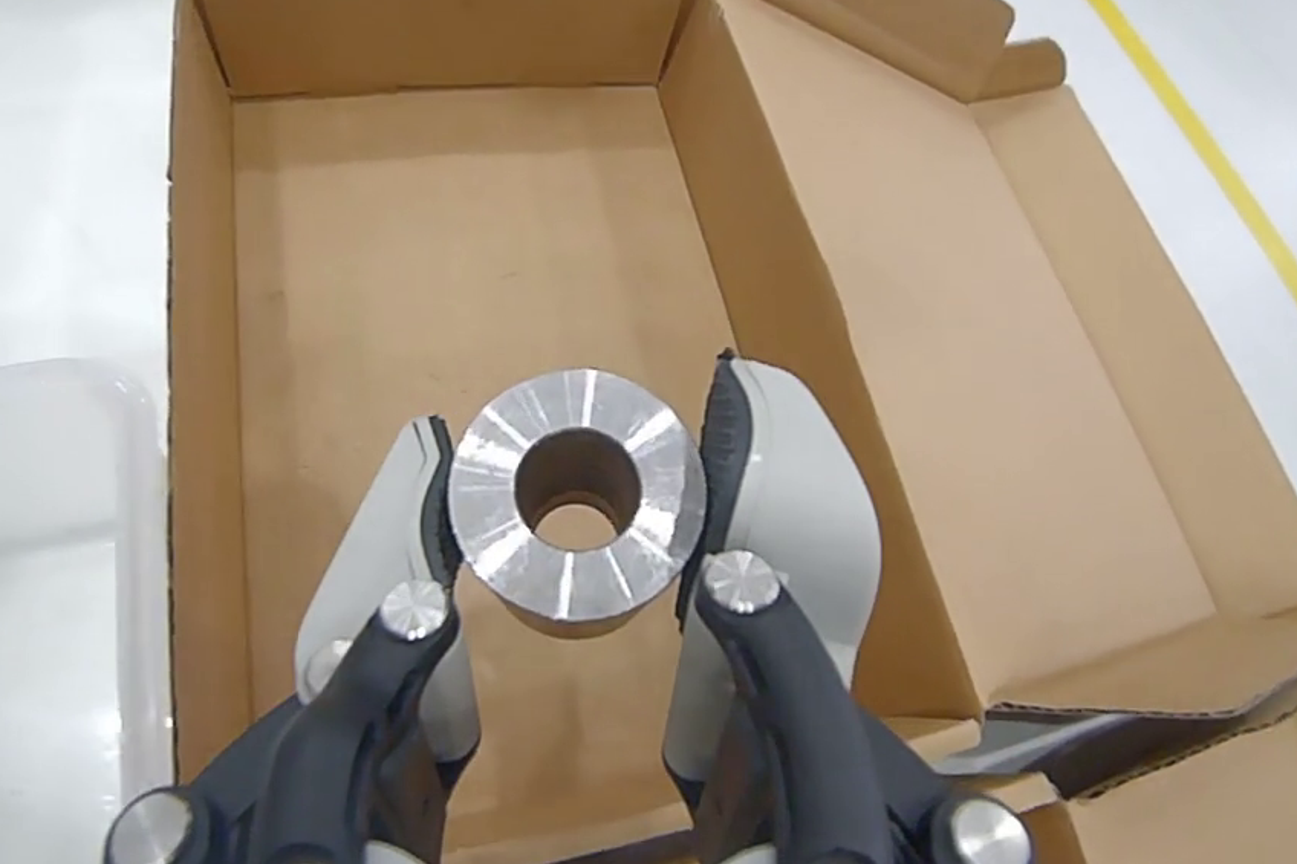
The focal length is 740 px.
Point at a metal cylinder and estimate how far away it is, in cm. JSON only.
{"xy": [577, 436], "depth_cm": 11.6}
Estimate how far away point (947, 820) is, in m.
0.070
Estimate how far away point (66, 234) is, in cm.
29.0
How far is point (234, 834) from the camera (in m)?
0.072
